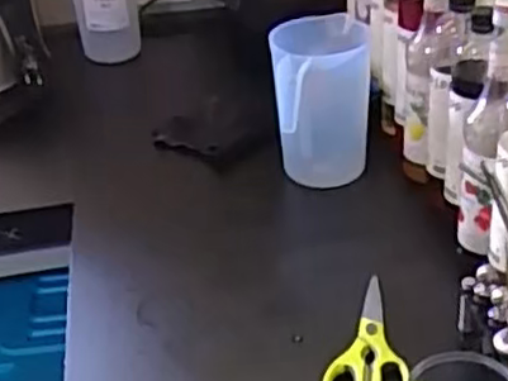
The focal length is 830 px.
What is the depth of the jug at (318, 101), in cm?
112.1
